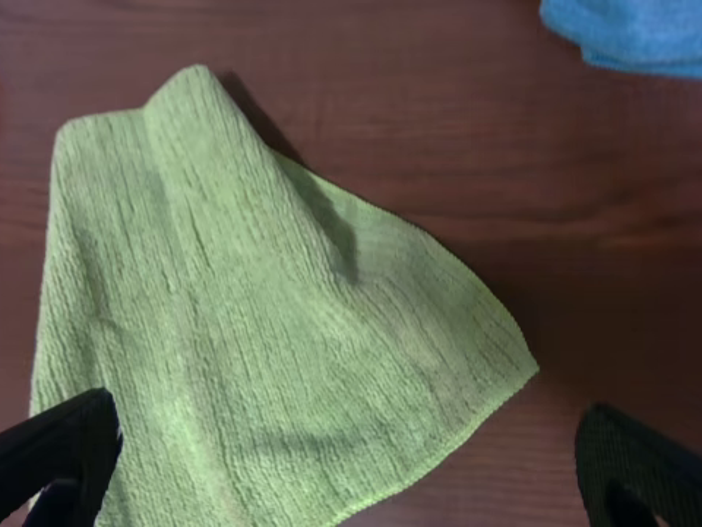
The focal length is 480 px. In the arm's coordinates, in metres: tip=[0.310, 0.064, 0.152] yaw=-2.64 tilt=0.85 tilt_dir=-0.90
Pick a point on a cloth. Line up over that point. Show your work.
Cloth: pixel (263, 322)
Going straight down, the gripper lands at: (401, 454)
Gap right in the image ≈ -0.077 m
Gap up in the image ≈ 0.070 m
Image right, in the arm's axes = (cos(yaw), sin(yaw)) = (cos(-2.64), sin(-2.64)) = (-0.877, -0.481)
Image up, in the arm's axes = (-sin(yaw), cos(yaw)) = (0.481, -0.877)
Move = gap right × image right + gap up × image up = -0.077 × (-0.877, -0.481) + 0.070 × (0.481, -0.877) = (0.101, -0.024) m
Target = tip + move = (0.310, 0.064) + (0.101, -0.024) = (0.411, 0.040) m
Distance to move = √(0.101² + (-0.024)²) = 0.104 m
Lined up before the move (within 0.02 m)? 0.104 ≥ 0.02, so no
